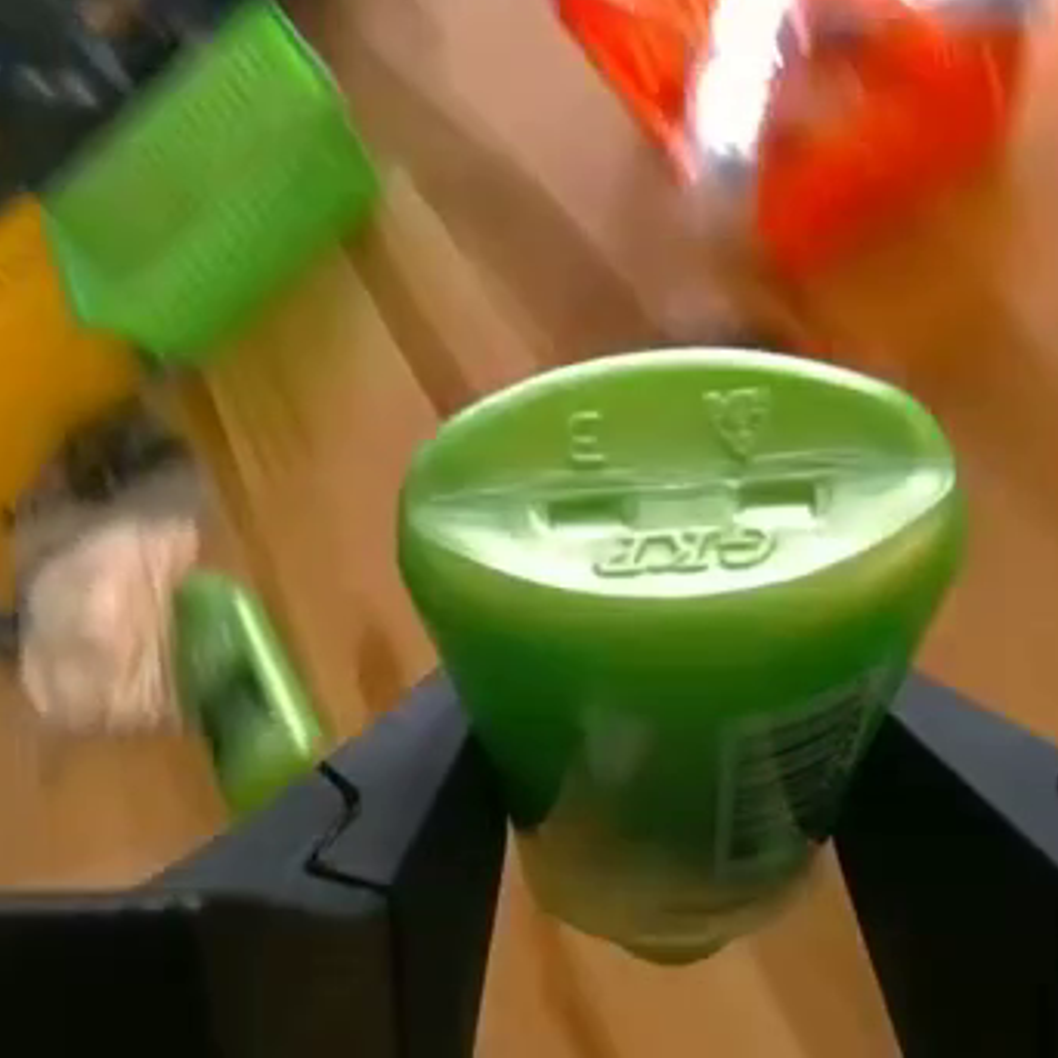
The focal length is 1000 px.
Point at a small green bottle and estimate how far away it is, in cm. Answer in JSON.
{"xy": [682, 607], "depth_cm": 6.1}
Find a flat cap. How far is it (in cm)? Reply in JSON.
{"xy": [682, 502], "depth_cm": 6.8}
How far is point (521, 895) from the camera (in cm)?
29.2
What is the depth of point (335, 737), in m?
0.345
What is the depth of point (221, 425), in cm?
44.4
